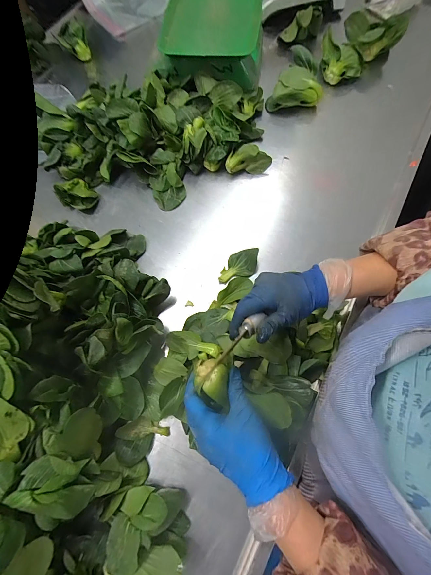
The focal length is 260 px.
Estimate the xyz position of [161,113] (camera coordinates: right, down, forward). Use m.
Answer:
(-0.117, -0.378, 0.557)

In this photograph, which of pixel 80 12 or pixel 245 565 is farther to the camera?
pixel 80 12

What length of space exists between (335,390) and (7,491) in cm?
37.3

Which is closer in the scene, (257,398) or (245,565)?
(257,398)

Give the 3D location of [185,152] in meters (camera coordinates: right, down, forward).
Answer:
(-0.063, -0.286, 0.542)

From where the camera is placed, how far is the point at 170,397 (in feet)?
1.37

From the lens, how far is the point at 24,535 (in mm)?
298

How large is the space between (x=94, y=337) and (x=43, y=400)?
93 millimetres

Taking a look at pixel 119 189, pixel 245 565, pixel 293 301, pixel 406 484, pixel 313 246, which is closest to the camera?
pixel 406 484

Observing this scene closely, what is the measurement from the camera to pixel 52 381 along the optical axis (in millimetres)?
309

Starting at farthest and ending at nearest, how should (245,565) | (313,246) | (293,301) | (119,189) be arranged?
1. (119,189)
2. (313,246)
3. (245,565)
4. (293,301)

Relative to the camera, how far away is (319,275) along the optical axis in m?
0.34

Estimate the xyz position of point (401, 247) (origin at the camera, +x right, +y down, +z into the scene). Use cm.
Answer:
(22.6, -4.9, 31.2)

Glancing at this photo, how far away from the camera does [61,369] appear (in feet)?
1.20

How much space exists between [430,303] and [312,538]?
23.2 centimetres

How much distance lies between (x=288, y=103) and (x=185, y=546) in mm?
884

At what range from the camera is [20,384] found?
30.2cm

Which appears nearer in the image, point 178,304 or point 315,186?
point 178,304

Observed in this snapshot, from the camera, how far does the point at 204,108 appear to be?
1.881 feet

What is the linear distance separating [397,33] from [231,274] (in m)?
0.73

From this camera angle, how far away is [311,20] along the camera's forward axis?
2.208ft

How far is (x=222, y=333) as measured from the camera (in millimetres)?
430

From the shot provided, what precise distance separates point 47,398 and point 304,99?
0.78 metres
